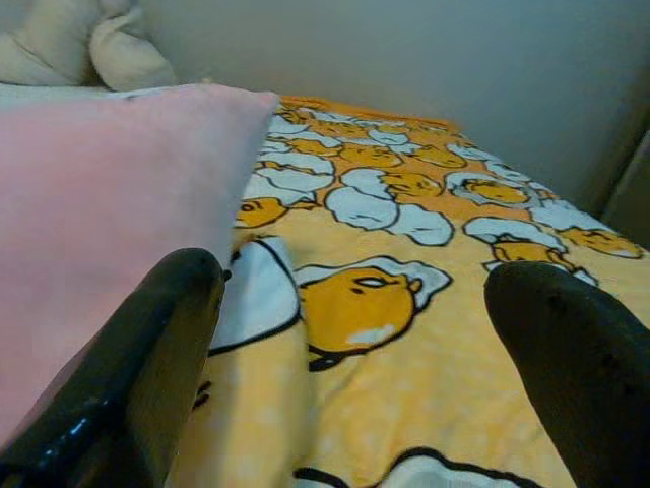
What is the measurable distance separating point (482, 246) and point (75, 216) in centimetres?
48.2

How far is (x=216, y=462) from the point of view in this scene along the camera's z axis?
0.193 metres

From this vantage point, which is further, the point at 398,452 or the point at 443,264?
the point at 443,264

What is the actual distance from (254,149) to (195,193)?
0.355 ft

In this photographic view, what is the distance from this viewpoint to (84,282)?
0.167 meters

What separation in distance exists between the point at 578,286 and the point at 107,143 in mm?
227

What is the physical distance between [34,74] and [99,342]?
4.195ft

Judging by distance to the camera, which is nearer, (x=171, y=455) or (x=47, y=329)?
(x=171, y=455)

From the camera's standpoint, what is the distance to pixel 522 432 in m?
0.294

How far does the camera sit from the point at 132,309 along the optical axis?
71 mm

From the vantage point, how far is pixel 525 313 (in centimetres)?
8.8

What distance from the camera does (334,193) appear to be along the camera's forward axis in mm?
648

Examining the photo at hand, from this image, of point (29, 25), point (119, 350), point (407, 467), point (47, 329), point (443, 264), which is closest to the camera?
point (119, 350)

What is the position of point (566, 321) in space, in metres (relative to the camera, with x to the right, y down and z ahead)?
(0.044, 0.014, 0.075)

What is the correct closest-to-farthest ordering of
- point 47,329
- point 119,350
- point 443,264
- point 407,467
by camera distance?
point 119,350 < point 47,329 < point 407,467 < point 443,264

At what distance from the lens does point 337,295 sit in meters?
0.396

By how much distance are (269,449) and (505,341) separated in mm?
148

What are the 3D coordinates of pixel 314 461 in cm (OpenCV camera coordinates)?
(-0.6, 13.3, 25.1)

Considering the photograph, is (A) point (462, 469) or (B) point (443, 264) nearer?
(A) point (462, 469)

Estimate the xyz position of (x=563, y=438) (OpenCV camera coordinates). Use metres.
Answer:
(0.045, 0.037, 0.077)

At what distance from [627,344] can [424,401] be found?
0.261 meters

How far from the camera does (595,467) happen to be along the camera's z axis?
0.226 feet

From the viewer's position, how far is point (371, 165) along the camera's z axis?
82.7cm
